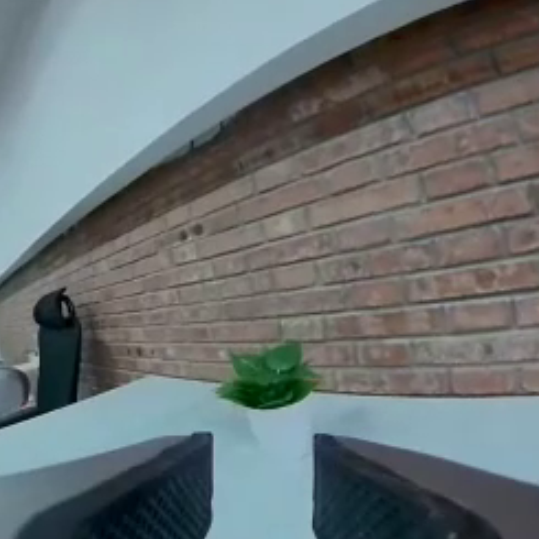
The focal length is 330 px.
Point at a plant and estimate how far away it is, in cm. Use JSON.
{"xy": [276, 379], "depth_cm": 47.2}
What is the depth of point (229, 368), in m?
0.882
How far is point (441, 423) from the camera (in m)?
0.468
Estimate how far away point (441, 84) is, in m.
0.490
